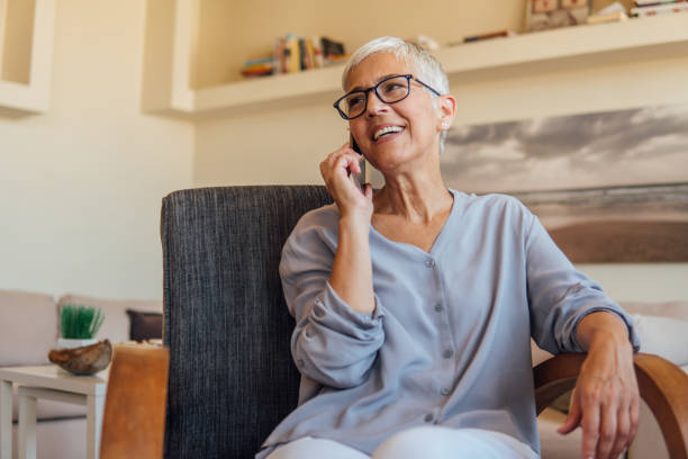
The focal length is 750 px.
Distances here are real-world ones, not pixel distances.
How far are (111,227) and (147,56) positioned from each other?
4.03 feet

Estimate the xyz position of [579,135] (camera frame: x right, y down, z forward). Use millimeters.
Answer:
(1268, -505, 4020)

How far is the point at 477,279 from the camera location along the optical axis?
1363mm

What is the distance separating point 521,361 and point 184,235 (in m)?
0.70

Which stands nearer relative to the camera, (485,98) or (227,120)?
(485,98)

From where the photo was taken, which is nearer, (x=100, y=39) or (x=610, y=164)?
(x=610, y=164)

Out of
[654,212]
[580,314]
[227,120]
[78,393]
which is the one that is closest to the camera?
[580,314]

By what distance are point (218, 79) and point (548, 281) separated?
4.61m

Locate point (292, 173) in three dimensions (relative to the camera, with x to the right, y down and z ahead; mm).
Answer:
(-348, -379, 5082)

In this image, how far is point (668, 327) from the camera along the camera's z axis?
217 centimetres

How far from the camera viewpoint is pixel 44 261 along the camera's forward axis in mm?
4672

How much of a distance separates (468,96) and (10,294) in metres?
2.80

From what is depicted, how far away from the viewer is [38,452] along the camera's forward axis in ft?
10.9

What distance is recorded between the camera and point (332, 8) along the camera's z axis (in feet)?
16.8

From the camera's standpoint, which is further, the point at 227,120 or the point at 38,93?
the point at 227,120

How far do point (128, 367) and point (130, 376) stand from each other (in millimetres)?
19

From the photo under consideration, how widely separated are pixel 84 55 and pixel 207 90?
82 centimetres

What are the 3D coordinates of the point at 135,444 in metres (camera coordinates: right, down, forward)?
(-0.28, 0.29, 1.02)

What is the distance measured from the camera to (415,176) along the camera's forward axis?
1.50m

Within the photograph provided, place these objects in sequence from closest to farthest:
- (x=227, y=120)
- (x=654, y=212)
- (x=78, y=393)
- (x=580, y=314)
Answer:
(x=580, y=314) < (x=78, y=393) < (x=654, y=212) < (x=227, y=120)

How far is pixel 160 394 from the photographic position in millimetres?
1087

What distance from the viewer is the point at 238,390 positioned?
1483 millimetres

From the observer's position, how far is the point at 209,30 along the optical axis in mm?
5551
